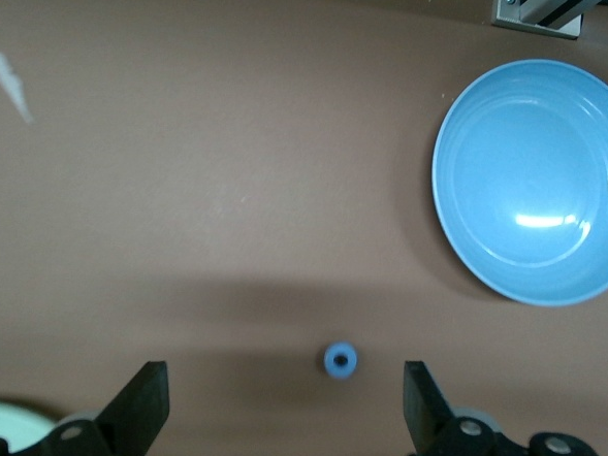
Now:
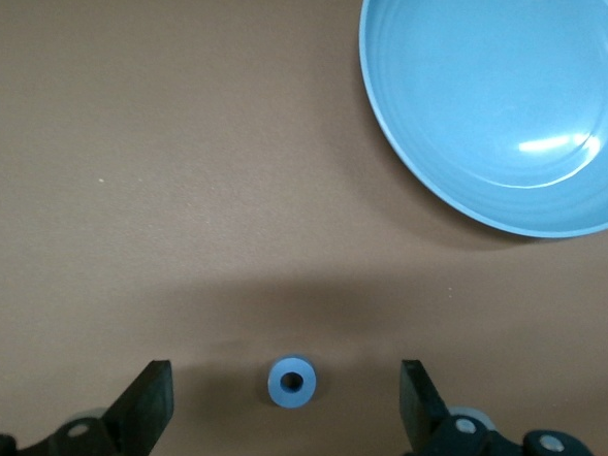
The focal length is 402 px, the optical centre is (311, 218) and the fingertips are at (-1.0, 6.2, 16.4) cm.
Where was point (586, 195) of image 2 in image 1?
[557, 279]
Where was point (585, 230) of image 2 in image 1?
[551, 302]
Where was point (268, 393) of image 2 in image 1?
[324, 365]
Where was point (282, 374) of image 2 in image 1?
[335, 354]
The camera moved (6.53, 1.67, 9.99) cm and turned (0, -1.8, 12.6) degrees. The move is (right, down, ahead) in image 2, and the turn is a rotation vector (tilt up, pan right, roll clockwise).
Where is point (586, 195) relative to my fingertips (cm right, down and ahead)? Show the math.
In image 1: (557, 279)
Lens distortion: small
Without the rotation = (557, 279) rotated by (0, 1.8, -12.6) degrees = (582, 223)
Disparity in y = 223 - 195 = 28 px
Pixels from centre = 223 - 218 = 5 px
Depth = (focal length × move down - pixels from centre × move ahead) / disparity = (402 × 1.67 - 5 × 9.99) / 28 = (671.34 - 49.95) / 28 = 621.39 / 28 = 22.2 cm
Right of the camera ≈ 15.4 cm
Down from the camera ≈ -1.3 cm
From the fingertips = (right, down, depth) - fingertips = (15.4, -1.3, 22.2) - (-1.0, 6.2, 16.4) = (16.4, -7.5, 5.8) cm
Would the fingertips close on that exact spot? no
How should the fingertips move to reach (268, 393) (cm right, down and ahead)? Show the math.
In image 1: (324, 365)
Lens distortion: small
Without the rotation = (324, 365) rotated by (0, 1.8, -12.6) degrees = (368, 358)
Disparity in x = 368 - 268 = 100 px
Pixels from centre = 368 - 311 = 57 px
Depth = (focal length × move right - pixels from centre × move ahead) / disparity = (402 × 6.53 - 57 × 9.99) / 100 = (2625.06 - 569.43) / 100 = 2055.63 / 100 = 20.6 cm
Right of the camera = (x - centre x) × depth / focal length = (268 - 311) × 20.6 / 402 = -2.2 cm
Down from the camera = (y - centre y) × depth / focal length = (393 - 218) × 20.6 / 402 = 9.0 cm
From the fingertips = (right, down, depth) - fingertips = (-2.2, 9.0, 20.6) - (-1.0, 6.2, 16.4) = (-1.2, 2.8, 4.2) cm
Would the fingertips close on that exact spot? no
